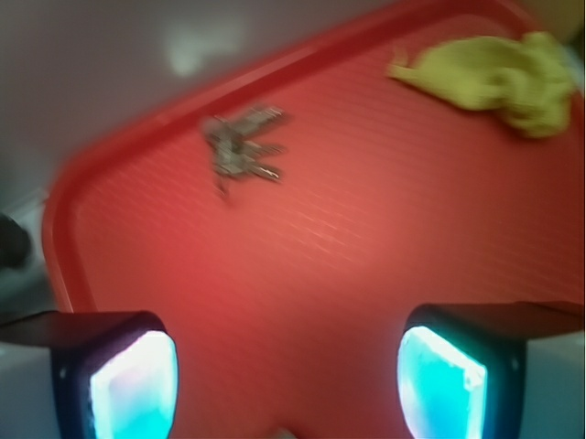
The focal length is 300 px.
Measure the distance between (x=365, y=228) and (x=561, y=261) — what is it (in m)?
0.143

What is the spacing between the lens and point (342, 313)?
0.207 metres

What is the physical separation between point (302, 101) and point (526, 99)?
0.153 metres

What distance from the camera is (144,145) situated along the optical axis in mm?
233

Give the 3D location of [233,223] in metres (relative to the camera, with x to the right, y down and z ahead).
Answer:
(-0.033, 0.000, 0.224)

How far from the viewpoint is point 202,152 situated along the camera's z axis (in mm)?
234

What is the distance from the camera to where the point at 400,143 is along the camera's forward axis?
219 millimetres

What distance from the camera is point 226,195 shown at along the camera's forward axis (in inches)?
8.94

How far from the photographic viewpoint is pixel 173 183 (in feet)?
0.764

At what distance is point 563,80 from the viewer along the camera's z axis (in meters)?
0.177

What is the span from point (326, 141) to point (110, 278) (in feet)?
0.639

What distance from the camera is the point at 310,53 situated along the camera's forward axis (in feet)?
0.736

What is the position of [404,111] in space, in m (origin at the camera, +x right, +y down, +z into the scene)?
(0.094, -0.084, 0.222)

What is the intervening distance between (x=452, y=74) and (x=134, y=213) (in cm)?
25.6

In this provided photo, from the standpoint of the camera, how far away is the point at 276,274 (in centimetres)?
21.6

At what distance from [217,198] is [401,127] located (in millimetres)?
147

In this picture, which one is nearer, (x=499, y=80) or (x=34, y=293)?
(x=499, y=80)

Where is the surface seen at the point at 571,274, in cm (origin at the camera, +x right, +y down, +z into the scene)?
(21.0, 3.6, 19.4)

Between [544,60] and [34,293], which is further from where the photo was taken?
[34,293]

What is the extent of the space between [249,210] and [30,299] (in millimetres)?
220
